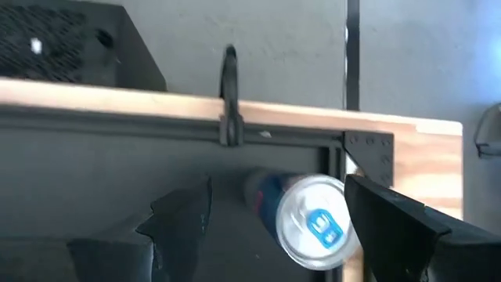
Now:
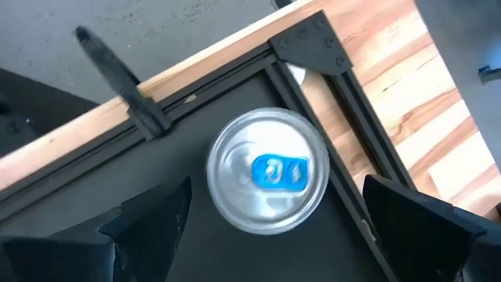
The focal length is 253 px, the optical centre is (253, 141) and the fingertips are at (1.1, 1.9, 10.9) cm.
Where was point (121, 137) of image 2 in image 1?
[203, 129]
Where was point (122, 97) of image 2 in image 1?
[227, 104]
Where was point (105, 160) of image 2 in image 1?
[179, 137]
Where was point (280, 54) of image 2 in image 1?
[347, 145]
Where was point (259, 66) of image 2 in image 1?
[325, 143]
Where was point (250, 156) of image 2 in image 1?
[312, 203]
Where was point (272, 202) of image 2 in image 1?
[308, 244]
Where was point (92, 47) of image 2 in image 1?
[234, 63]
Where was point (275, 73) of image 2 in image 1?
[335, 155]
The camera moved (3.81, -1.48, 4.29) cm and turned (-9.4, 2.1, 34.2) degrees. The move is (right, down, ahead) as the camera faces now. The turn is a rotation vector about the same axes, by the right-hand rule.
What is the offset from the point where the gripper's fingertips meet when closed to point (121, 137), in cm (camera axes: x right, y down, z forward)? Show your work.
Match in image 1: (203, 129)
Lens distortion: small
With the camera's turn undone = (203, 129) rotated by (9.4, -2.1, -34.2) degrees = (183, 123)
Parallax in x = 183 - 121 = 62 px
Pixels from centre = 183 - 253 = -70 px
Depth = (focal length * move right - pixels from centre * move ahead) / parallax = (253 * 3.81 - (-70) * 4.29) / 62 = (963.93 - (-300.3)) / 62 = 1264.23 / 62 = 20.4 cm
Right of the camera = (x - centre x) * depth / focal length = (121 - 253) * 20.4 / 253 = -10.6 cm
Down from the camera = (y - centre y) * depth / focal length = (137 - 141) * 20.4 / 253 = -0.3 cm
From the fingertips = (right, down, depth) - fingertips = (-10.6, -0.3, 20.4) - (1.1, 1.9, 10.9) = (-11.7, -2.2, 9.5) cm
If I closed now, would that point be between the fingertips? no
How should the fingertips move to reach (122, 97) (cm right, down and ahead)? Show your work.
Match in image 1: (227, 104)
Lens distortion: small
With the camera's turn undone = (227, 104) rotated by (9.4, -2.1, -34.2) degrees = (188, 87)
Parallax in x = 188 - 122 = 66 px
Pixels from centre = 188 - 253 = -65 px
Depth = (focal length * move right - pixels from centre * move ahead) / parallax = (253 * 3.81 - (-65) * 4.29) / 66 = (963.93 - (-278.85)) / 66 = 1242.78 / 66 = 18.8 cm
Right of the camera = (x - centre x) * depth / focal length = (122 - 253) * 18.8 / 253 = -9.7 cm
Down from the camera = (y - centre y) * depth / focal length = (97 - 141) * 18.8 / 253 = -3.3 cm
From the fingertips = (right, down, depth) - fingertips = (-9.7, -3.3, 18.8) - (1.1, 1.9, 10.9) = (-10.8, -5.2, 7.9) cm
If I closed now, would that point be between the fingertips? no
